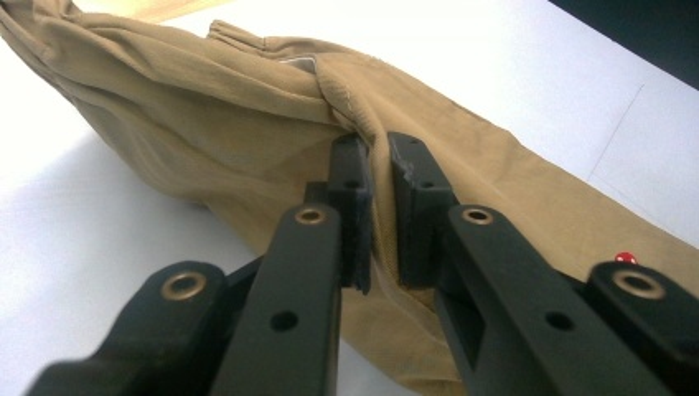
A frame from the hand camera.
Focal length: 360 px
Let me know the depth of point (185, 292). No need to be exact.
approx. 6 centimetres

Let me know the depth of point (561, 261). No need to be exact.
approx. 21 centimetres

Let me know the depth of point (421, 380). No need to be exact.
approx. 16 centimetres

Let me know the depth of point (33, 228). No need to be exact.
approx. 16 centimetres

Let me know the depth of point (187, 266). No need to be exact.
approx. 7 centimetres

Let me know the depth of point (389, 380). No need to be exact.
approx. 16 centimetres

